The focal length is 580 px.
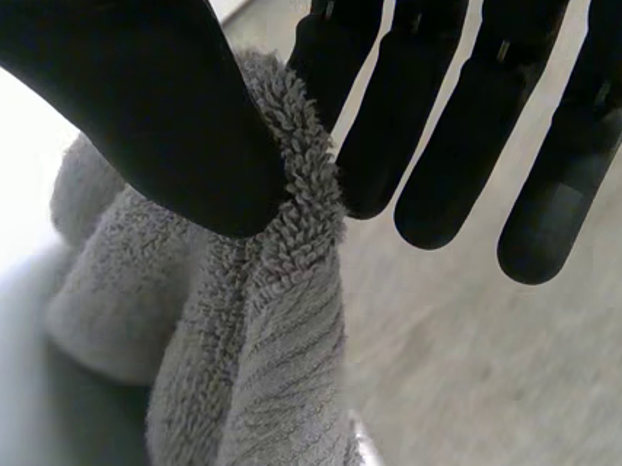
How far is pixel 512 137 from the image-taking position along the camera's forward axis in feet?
2.160

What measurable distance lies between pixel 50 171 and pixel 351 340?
380 millimetres

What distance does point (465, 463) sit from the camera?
1.879 ft

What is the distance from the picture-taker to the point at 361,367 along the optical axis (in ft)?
2.159

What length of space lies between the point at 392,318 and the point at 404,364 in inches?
2.20

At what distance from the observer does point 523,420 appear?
0.560 metres

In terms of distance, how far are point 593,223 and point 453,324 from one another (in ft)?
0.601

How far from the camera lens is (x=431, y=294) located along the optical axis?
2.119 feet

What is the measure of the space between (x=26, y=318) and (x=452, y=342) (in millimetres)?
435

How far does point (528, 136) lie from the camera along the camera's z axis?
2.130ft

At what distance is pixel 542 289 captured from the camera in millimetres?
591

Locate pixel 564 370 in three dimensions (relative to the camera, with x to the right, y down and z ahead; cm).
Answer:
(25.7, 14.0, 55.6)

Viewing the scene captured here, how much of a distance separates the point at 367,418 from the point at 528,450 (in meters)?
0.176

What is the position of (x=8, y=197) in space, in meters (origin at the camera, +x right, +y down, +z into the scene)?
(-0.192, -0.022, 0.381)

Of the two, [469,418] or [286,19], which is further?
[286,19]

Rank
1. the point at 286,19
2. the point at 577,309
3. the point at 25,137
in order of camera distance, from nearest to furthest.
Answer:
the point at 25,137
the point at 577,309
the point at 286,19

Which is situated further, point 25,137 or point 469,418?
point 469,418

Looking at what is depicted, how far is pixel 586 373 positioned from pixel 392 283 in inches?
9.17

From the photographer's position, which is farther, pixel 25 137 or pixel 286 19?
pixel 286 19

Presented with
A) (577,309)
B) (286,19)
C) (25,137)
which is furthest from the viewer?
(286,19)

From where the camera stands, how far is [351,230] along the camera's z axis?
0.719m

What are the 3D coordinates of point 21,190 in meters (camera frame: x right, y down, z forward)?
(-0.192, -0.028, 0.397)

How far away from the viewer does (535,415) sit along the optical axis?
21.88 inches
